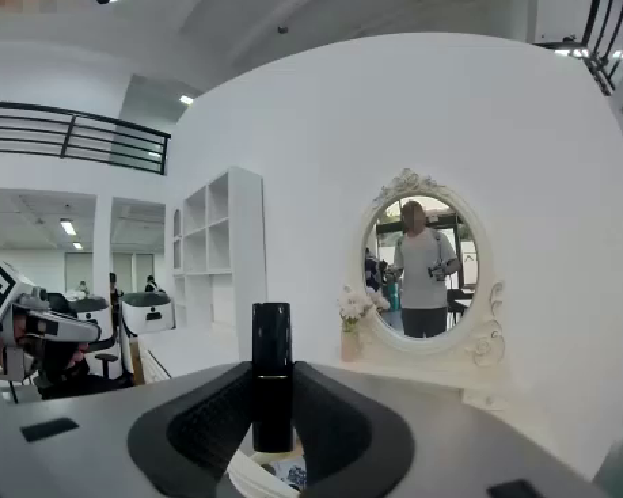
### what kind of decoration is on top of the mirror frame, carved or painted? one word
carved

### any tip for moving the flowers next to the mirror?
Lift them by the vase and keep it upright so the blooms don't get crushed.

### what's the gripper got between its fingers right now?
a glossy black tube

### how far away is the spot at x=159, y=357 from the camera in this shot
Answer in feet.
3 feet

### Let me know the depth of the spot at x=206, y=136. Answer in feet.
6 feet

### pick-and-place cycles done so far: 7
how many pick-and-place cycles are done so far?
7 cycles

